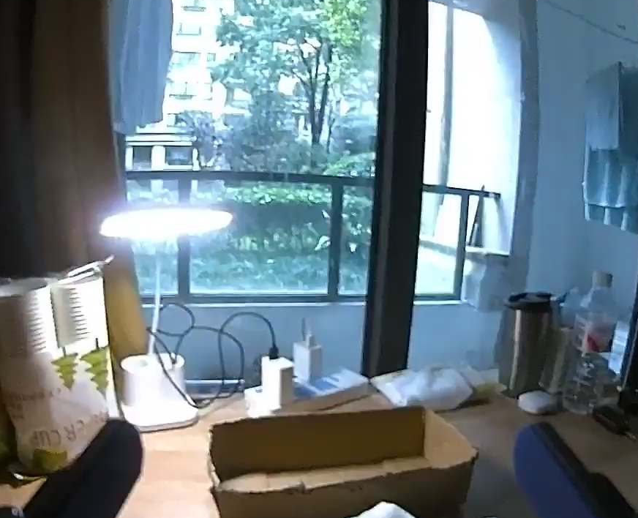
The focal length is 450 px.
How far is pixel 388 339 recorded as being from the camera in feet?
2.661

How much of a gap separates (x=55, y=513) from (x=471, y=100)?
241.2 cm

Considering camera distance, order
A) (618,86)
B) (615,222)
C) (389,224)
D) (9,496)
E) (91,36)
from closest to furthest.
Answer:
(9,496) → (91,36) → (389,224) → (618,86) → (615,222)

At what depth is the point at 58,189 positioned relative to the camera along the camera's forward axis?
1.666 ft

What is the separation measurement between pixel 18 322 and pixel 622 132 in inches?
82.33

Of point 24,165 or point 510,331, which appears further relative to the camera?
point 510,331

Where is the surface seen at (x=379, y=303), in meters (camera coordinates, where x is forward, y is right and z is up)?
(0.805, 0.109, -0.079)

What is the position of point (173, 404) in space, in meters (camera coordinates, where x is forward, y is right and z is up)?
(0.580, -0.205, -0.201)

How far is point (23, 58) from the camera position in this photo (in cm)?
45.0

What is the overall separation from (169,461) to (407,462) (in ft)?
0.942

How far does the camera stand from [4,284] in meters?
0.377

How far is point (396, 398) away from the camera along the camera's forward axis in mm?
651

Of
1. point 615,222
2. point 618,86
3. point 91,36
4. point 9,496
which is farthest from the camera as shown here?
point 615,222

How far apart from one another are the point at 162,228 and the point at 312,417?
0.268 metres

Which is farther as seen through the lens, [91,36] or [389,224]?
[389,224]

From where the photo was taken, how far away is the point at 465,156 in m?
2.217

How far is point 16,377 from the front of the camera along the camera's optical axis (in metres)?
0.379

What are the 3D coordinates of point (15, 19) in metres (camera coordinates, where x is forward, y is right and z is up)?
(0.426, -0.393, 0.324)

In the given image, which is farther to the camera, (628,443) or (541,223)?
(541,223)

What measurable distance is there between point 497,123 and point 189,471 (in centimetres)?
222.9

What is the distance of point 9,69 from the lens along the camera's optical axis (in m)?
0.444

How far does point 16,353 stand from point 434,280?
2.313 metres

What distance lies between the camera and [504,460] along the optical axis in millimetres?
494
